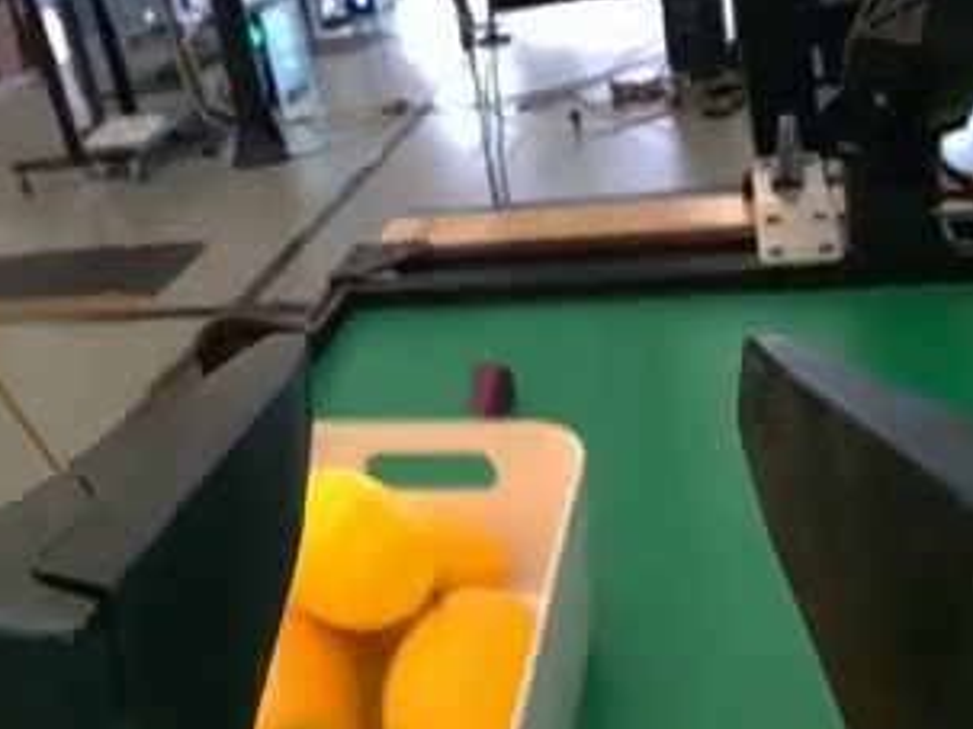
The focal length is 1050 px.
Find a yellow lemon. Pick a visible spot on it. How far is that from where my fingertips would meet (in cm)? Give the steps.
Where the fingertips would meet: at (538, 397), depth ≈ 11.0 cm
Yellow lemon: at (364, 553), depth ≈ 34.9 cm
Ahead = object depth − fingertip depth = 34.9 − 11.0 = 23.9 cm
Right of the fingertips ≈ -3.6 cm
Down from the fingertips ≈ 9.5 cm
Distance = √(ahead² + right² + down²) = √(23.9² + (-3.6)² + 9.5²) = 26.0 cm
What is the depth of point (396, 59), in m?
5.040
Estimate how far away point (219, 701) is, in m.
0.078
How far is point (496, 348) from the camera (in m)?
0.641
